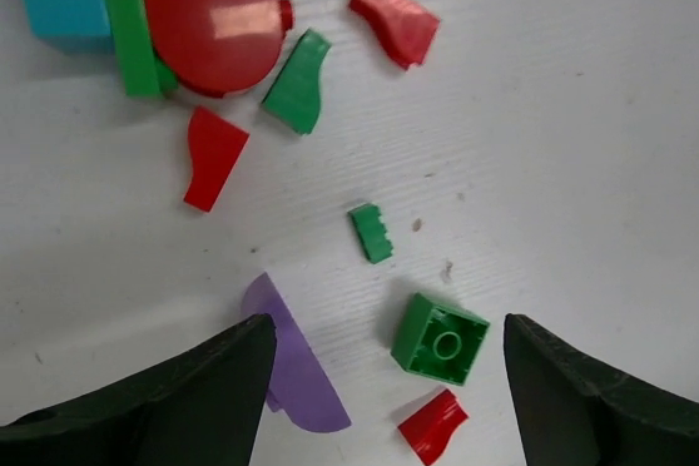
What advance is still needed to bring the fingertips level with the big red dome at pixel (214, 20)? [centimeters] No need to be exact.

Roughly 7 cm

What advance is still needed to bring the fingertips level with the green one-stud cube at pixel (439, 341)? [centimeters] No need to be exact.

Roughly 3 cm

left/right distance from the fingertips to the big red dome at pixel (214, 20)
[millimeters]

Left by 50 mm

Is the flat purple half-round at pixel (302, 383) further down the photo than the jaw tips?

Yes

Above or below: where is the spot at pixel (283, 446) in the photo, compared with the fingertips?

Below

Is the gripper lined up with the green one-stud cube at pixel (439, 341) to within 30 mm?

No

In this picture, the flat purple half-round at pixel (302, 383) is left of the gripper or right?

Left

